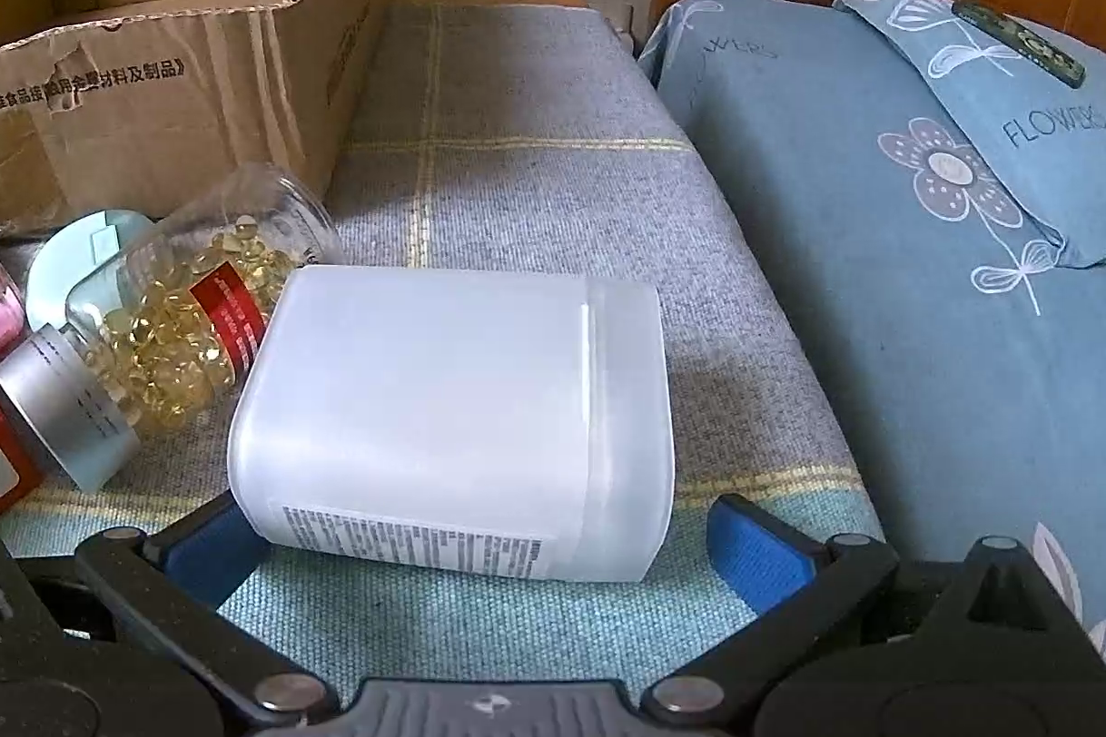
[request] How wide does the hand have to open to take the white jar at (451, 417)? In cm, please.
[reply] 8.6
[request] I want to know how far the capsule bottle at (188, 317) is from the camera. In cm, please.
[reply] 14.9
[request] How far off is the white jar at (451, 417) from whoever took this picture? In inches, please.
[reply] 4.9
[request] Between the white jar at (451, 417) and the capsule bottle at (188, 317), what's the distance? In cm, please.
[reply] 7.1
